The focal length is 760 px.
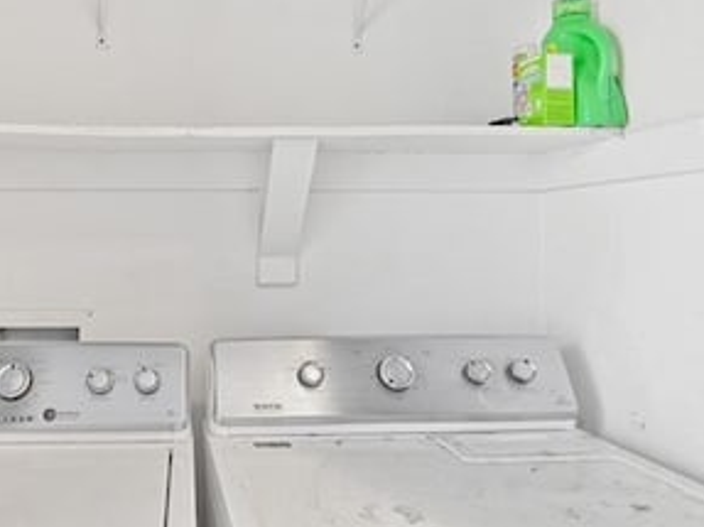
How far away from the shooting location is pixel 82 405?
151 centimetres

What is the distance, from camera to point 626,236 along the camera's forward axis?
170 cm

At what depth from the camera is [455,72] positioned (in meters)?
2.04

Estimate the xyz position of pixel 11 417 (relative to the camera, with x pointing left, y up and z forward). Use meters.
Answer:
(0.69, -0.32, 1.46)

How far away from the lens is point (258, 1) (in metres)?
1.92

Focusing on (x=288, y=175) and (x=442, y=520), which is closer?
(x=442, y=520)

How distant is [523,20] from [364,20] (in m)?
0.41

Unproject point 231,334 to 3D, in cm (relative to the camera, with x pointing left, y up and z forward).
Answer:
(30, -18, 187)

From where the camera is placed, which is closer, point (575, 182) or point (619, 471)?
point (619, 471)

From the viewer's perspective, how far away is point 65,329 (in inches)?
69.7

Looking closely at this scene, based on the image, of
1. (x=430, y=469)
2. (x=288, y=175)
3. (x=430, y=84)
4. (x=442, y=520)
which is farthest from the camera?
(x=430, y=84)

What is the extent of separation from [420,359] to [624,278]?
437 millimetres

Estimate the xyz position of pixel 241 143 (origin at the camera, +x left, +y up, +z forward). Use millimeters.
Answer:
(248, 265, 1671)

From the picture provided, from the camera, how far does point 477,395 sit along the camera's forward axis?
1721 millimetres

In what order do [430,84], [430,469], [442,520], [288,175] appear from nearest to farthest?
[442,520] < [430,469] < [288,175] < [430,84]

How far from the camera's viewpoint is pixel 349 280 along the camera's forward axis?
1.96 m

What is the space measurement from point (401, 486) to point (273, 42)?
45.5 inches

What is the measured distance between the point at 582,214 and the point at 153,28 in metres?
1.10

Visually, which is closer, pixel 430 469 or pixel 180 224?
pixel 430 469

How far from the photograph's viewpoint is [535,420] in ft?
5.66

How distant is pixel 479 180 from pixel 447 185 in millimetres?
82

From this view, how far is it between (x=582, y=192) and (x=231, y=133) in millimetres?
824

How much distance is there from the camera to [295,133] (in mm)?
1596
